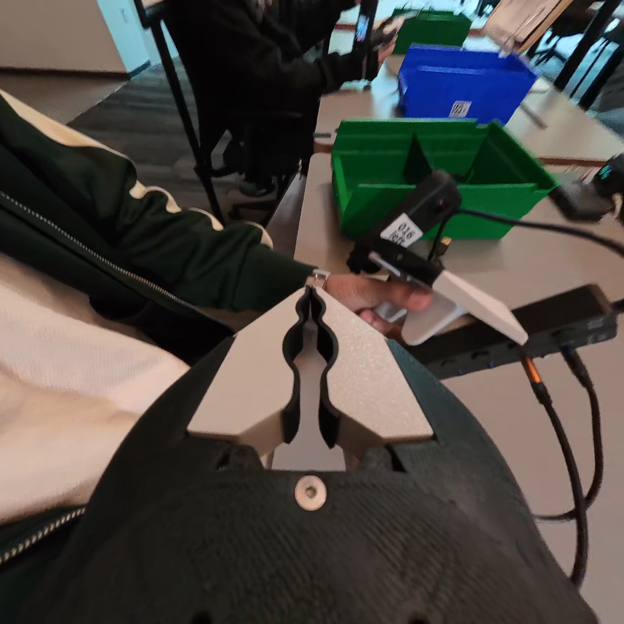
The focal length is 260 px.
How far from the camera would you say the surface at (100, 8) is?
252.0 centimeters
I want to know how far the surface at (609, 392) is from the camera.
30.0 centimeters
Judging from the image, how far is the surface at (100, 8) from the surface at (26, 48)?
104.3 centimeters
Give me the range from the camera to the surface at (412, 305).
20.3 centimeters
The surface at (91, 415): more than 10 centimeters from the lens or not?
Yep
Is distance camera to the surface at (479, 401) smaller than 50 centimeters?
Yep
